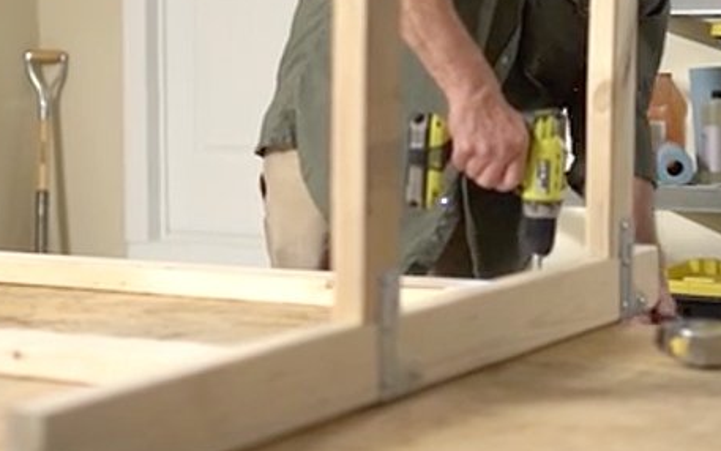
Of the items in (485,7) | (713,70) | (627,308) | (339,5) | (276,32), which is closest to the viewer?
(339,5)

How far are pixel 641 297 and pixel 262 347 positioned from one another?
85cm

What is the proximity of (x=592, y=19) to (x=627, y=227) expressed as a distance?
0.26 metres

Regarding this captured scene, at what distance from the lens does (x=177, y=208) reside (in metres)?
6.24

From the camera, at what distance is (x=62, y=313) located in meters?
2.49

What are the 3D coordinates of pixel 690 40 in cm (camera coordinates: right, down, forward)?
(84, -47, 523)

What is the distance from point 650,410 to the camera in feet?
6.37

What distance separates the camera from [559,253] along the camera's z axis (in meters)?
5.06

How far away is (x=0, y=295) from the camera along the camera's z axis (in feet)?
8.65

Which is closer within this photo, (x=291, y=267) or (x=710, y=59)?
(x=291, y=267)

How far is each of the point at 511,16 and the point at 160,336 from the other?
117cm

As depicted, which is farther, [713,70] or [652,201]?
[713,70]

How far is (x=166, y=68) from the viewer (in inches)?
244

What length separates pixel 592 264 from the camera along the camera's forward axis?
7.87 ft

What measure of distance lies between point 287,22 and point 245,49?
181 mm

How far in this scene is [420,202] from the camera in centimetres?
230

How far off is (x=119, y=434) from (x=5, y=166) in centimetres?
474

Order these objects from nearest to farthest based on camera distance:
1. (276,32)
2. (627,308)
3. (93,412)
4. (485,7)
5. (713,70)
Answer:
(93,412) → (627,308) → (485,7) → (713,70) → (276,32)

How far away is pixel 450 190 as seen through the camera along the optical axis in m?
3.27

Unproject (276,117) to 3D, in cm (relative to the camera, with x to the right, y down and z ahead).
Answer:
(-14, -18, 349)

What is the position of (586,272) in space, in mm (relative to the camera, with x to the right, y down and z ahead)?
(260, 53, 2372)

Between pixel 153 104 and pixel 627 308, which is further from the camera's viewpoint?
pixel 153 104

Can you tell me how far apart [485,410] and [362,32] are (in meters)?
0.38
